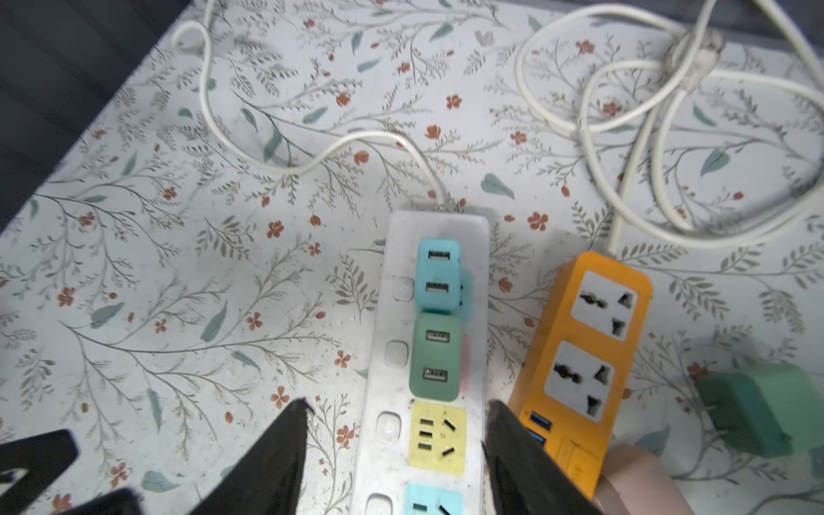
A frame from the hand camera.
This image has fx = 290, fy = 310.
The orange plastic power strip at <579, 358> has a depth from the camera of 18.4 cm.
The left-right offset of the orange plastic power strip at <579, 358> with respect to the end effector is 11.4 cm right.
